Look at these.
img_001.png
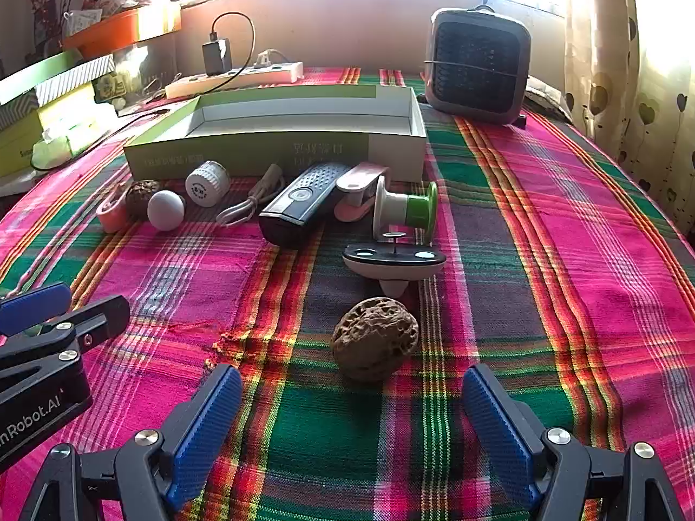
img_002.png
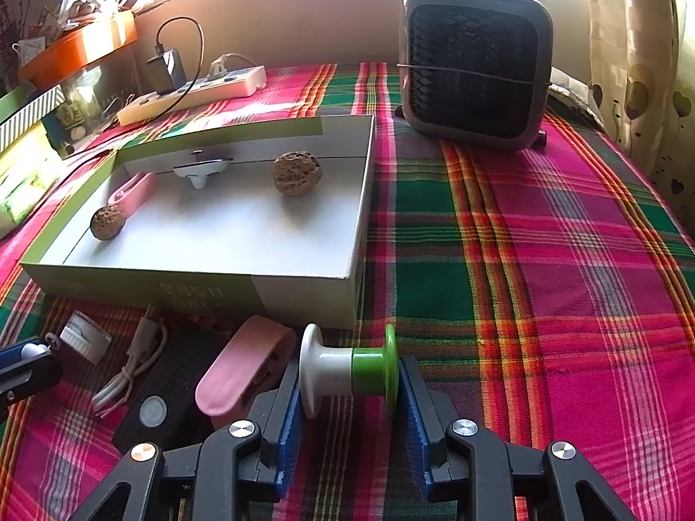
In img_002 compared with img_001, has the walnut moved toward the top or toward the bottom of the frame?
toward the top

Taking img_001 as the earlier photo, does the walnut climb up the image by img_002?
yes

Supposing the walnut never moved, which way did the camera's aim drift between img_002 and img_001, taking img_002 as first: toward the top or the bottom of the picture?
the top

